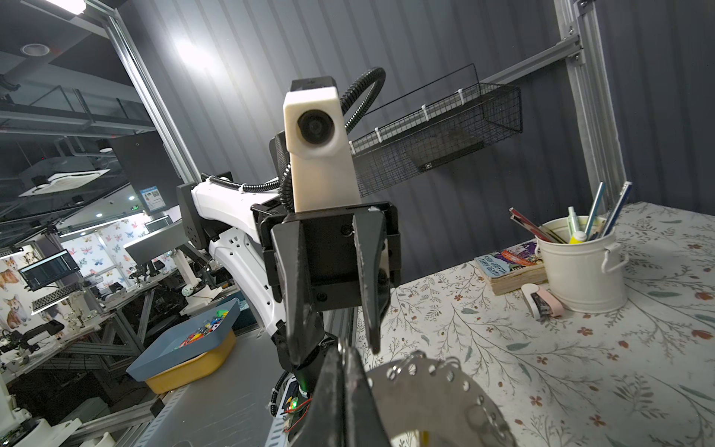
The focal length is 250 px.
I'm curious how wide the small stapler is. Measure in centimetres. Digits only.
4.5
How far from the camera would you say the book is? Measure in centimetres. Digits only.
51.3
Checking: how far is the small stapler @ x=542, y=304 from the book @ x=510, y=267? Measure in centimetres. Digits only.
10.8
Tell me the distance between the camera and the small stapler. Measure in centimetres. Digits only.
41.3
